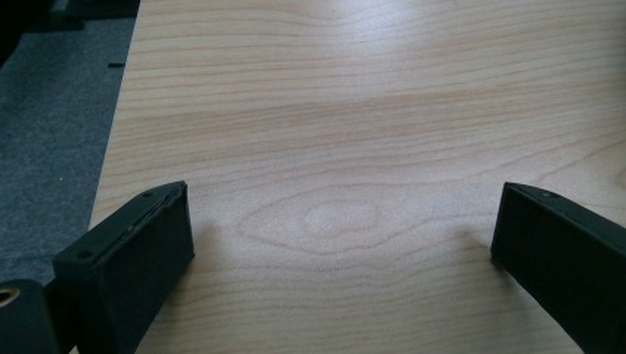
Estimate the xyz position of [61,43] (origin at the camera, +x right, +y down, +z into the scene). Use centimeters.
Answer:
(-76.5, -40.7, 96.5)

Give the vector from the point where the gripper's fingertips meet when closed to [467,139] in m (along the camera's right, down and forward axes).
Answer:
(0.046, -0.021, 0.002)

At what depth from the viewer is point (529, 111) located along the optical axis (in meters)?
0.122

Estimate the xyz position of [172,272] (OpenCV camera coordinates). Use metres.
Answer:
(-0.034, 0.023, 0.077)

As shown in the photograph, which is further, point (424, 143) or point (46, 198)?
point (46, 198)

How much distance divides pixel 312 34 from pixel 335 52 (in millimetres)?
15

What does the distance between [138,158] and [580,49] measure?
0.607 ft

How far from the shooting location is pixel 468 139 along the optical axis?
11.6cm

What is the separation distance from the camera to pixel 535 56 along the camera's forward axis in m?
0.135

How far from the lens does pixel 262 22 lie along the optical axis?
0.145 m

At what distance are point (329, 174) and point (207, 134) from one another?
4.7 cm

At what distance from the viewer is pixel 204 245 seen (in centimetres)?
9.9

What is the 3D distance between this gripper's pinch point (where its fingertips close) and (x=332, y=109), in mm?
34

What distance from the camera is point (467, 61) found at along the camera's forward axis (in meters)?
0.134

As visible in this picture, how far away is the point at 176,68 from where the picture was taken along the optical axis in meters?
0.132

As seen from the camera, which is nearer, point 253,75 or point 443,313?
point 443,313

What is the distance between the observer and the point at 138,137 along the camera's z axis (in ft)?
0.382

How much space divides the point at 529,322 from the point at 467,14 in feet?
0.429

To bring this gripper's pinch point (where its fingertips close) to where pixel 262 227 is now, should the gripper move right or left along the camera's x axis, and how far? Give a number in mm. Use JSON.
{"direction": "left", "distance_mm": 26}

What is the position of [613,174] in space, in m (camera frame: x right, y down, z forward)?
(0.103, -0.001, 0.109)

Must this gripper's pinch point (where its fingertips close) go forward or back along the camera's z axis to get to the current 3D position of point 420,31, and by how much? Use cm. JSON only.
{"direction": "forward", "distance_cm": 2.8}

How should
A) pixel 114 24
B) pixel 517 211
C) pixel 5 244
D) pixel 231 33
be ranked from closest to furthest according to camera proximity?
pixel 517 211, pixel 231 33, pixel 5 244, pixel 114 24

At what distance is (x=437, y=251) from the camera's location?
0.097 m

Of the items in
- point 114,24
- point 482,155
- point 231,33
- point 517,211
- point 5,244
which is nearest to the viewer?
point 517,211

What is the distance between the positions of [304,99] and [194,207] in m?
0.057
